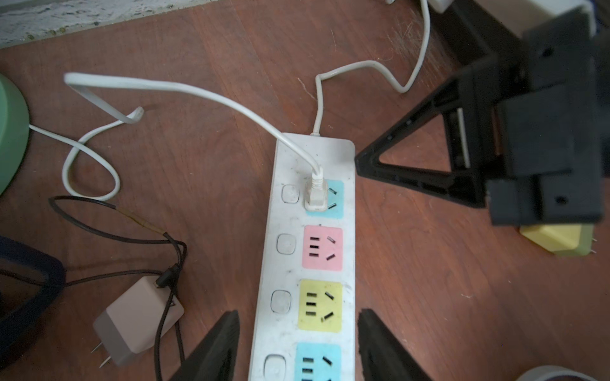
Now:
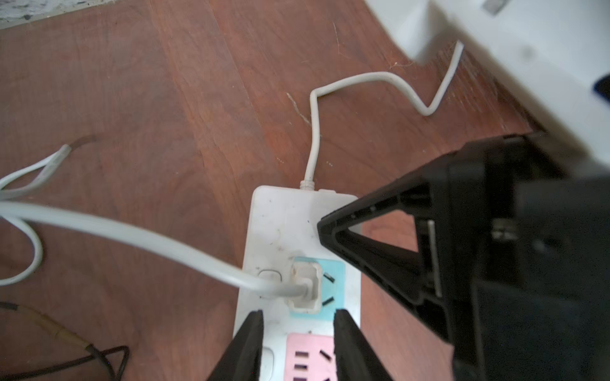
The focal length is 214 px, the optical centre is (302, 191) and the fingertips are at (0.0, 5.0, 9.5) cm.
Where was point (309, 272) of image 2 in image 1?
[320, 184]
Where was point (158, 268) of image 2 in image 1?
[205, 195]
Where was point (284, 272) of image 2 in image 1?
[300, 187]
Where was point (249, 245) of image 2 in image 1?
[275, 169]
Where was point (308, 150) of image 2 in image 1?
[315, 116]
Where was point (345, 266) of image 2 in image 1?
[344, 184]
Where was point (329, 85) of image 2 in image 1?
[329, 72]
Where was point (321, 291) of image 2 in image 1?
[327, 197]
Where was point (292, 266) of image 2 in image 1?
[306, 183]
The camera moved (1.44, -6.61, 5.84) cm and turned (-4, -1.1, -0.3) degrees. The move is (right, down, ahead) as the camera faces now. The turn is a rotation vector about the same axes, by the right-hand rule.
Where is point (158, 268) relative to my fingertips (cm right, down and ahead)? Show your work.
Same point in image 1: (205, 195)
Lens distortion: small
Without the rotation = (205, 195) rotated by (4, 1.1, 0.3) degrees = (210, 180)
Parallax in y = 180 − 268 = -88 px
Pixels from centre = 180 − 191 = -11 px
Depth = (focal length × move down − pixels from centre × move ahead) / parallax = (214 × (-6.61) − (-11) × 5.84) / (-88) = (-1414.54 − (-64.24)) / (-88) = -1350.3 / (-88) = 15.3 cm
Right of the camera ≈ -10.3 cm
Down from the camera ≈ 5.2 cm
Offset = (right, down, depth) − fingertips = (-10.3, 5.2, 15.3) − (0.0, 5.0, 9.5) = (-10.3, 0.2, 5.8) cm
Between the fingers? no
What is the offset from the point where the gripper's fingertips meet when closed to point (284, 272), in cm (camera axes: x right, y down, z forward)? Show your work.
Same point in image 1: (300, 187)
Lens distortion: small
Without the rotation = (300, 187) rotated by (4, 1.1, 0.3) degrees = (304, 172)
Parallax in y = 172 − 272 = -100 px
Pixels from centre = 172 − 191 = -19 px
Depth = (focal length × move down − pixels from centre × move ahead) / parallax = (214 × (-6.61) − (-19) × 5.84) / (-100) = (-1414.54 − (-110.96)) / (-100) = -1303.58 / (-100) = 13.0 cm
Right of the camera ≈ -1.1 cm
Down from the camera ≈ 4.6 cm
Offset = (right, down, depth) − fingertips = (-1.1, 4.6, 13.0) − (0.0, 5.0, 9.5) = (-1.1, -0.4, 3.5) cm
Between the fingers? no
